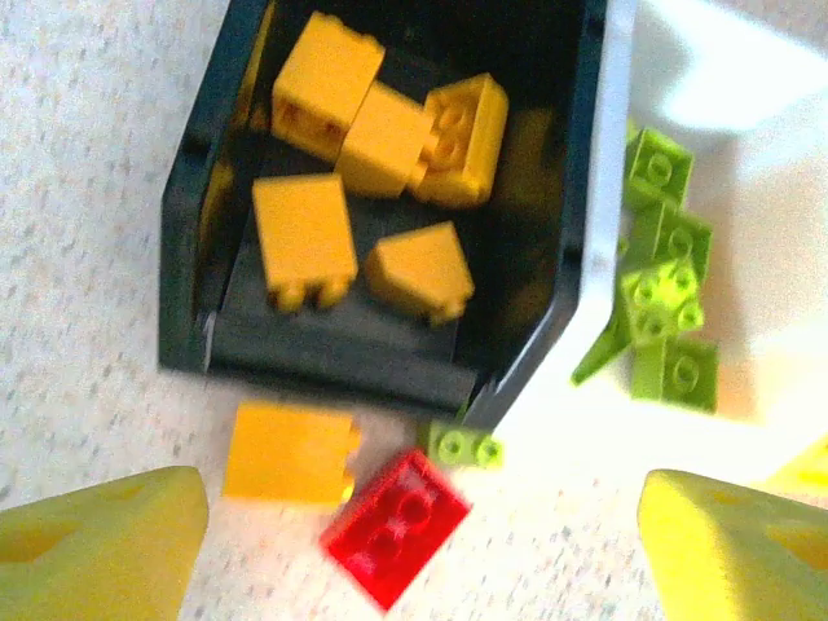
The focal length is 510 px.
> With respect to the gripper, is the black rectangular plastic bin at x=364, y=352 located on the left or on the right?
left
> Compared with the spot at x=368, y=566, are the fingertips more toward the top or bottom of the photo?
top
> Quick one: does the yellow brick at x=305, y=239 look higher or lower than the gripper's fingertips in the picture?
higher
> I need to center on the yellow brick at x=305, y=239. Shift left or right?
left
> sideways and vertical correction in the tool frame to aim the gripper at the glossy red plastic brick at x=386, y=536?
0.5 inches left / 3.2 inches down
